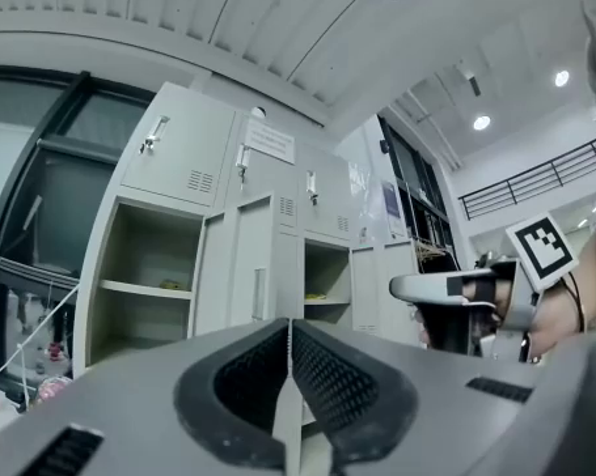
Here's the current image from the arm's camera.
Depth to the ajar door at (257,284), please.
roughly 35.3 cm
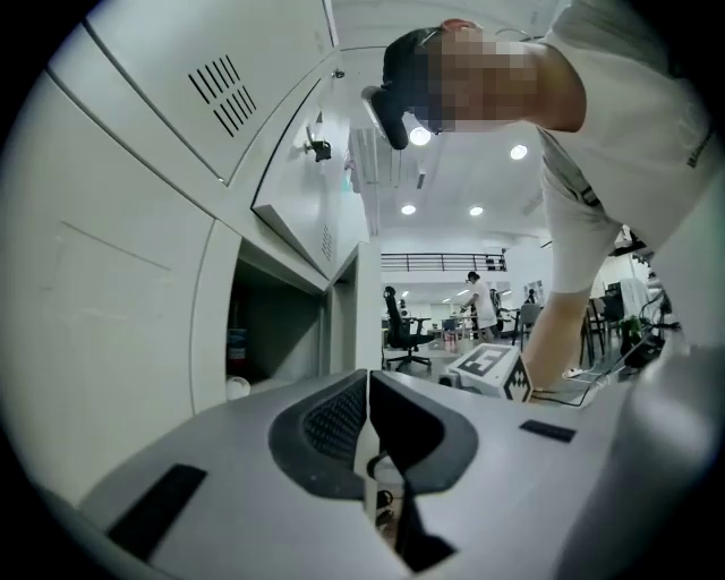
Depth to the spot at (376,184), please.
roughly 480.8 cm
